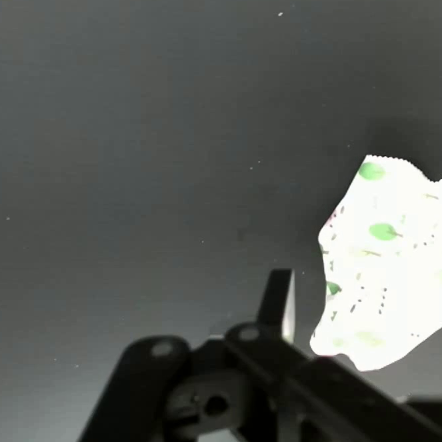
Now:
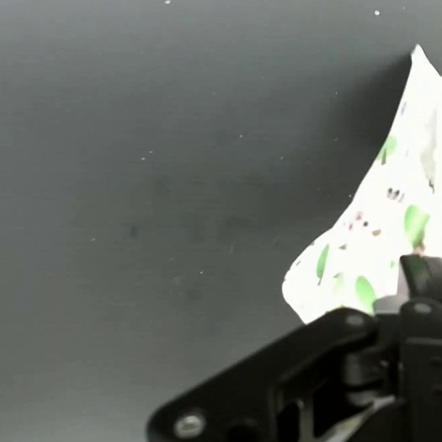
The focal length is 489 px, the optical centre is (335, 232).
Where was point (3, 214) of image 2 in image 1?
[119, 217]
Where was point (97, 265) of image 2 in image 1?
[204, 262]
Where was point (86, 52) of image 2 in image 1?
[195, 66]
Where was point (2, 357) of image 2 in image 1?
[120, 337]
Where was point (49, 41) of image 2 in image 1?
[159, 56]
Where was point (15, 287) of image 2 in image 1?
[131, 280]
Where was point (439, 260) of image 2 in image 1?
moved
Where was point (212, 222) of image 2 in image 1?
[313, 225]
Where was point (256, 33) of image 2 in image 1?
[367, 41]
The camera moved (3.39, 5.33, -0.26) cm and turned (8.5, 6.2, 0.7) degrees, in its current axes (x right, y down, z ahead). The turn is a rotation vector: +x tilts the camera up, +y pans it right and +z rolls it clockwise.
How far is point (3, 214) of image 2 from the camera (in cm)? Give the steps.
Same point in image 1: (119, 217)
Lens distortion: small
With the camera's turn undone = (119, 217) rotated by (-8.5, -6.2, -0.7) degrees = (51, 294)
Disparity in y = 294 - 214 = 80 px
Pixels from centre = 294 - 232 = 62 px
Depth = (focal length * move down - pixels from centre * move ahead) / disparity = (489 * 5.33 - 62 * (-0.26)) / 80 = (2606.37 - (-16.12)) / 80 = 2622.49 / 80 = 32.8 cm
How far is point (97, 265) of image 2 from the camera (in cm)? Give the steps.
Same point in image 1: (204, 262)
Lens distortion: small
With the camera's turn undone = (204, 262) rotated by (-8.5, -6.2, -0.7) degrees = (143, 341)
Disparity in y = 341 - 265 = 76 px
Pixels from centre = 341 - 232 = 109 px
Depth = (focal length * move down - pixels from centre * move ahead) / disparity = (489 * 5.33 - 109 * (-0.26)) / 76 = (2606.37 - (-28.34)) / 76 = 2634.71 / 76 = 34.7 cm
